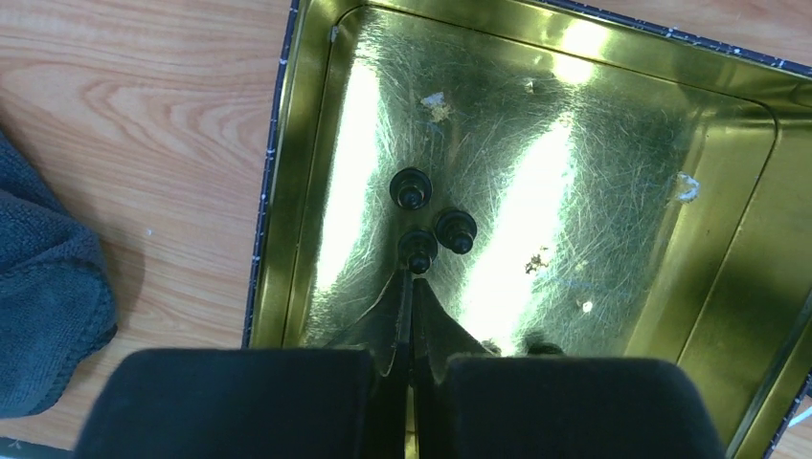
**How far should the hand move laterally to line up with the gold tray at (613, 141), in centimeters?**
right: 7.4 cm

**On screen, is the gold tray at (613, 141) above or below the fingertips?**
above

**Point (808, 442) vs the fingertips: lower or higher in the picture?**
lower

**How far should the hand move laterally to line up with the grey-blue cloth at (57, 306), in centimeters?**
left: 13.6 cm

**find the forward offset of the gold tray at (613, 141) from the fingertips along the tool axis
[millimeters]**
about 44 mm

